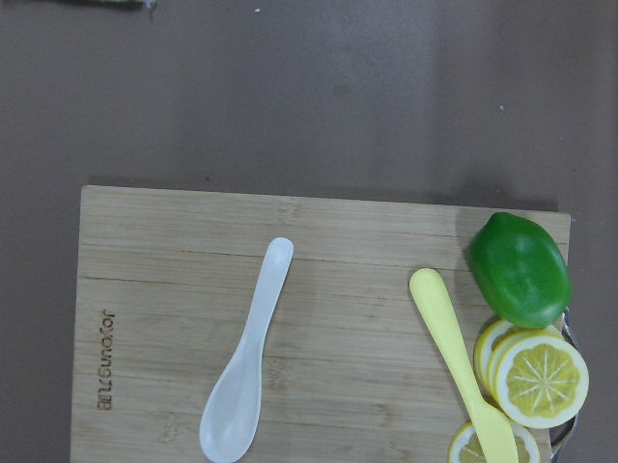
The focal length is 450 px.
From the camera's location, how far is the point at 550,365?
0.281 meters

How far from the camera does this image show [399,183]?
0.313m

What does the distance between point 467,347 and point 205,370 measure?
0.179m

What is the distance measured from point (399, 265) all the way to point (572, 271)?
0.402ft

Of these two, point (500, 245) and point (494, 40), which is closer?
point (500, 245)

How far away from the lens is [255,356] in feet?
0.984

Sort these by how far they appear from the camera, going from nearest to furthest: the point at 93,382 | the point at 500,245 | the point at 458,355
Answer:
1. the point at 500,245
2. the point at 458,355
3. the point at 93,382

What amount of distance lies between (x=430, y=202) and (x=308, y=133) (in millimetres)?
98

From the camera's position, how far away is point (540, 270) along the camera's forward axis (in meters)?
0.251

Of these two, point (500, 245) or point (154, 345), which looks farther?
point (154, 345)

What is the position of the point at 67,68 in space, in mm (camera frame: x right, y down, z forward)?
(-175, -117, 321)

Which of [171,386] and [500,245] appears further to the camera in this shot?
[171,386]

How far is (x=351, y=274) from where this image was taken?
0.989ft

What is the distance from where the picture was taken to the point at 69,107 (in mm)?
322

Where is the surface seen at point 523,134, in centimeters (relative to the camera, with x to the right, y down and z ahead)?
(14.8, -6.6, 30.9)

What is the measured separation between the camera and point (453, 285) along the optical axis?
29.8cm

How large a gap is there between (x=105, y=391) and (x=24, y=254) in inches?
4.57

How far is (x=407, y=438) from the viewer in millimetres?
303

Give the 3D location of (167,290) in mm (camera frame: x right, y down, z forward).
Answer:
(-98, 42, 308)

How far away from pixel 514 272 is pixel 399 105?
0.448 feet

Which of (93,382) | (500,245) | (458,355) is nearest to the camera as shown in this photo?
(500,245)

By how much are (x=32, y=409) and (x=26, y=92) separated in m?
0.233

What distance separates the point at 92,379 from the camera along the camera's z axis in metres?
0.312
